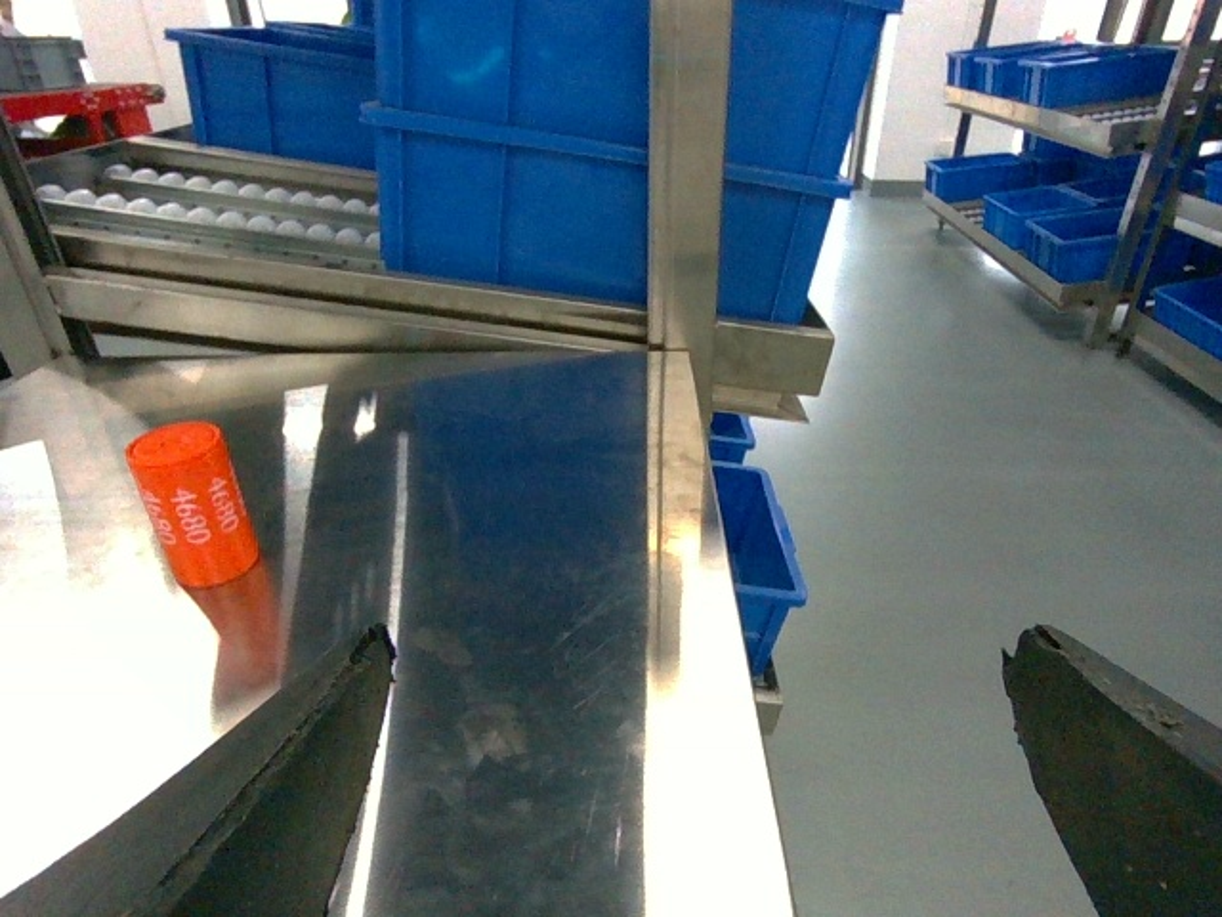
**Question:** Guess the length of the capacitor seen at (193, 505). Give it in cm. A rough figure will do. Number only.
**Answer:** 10

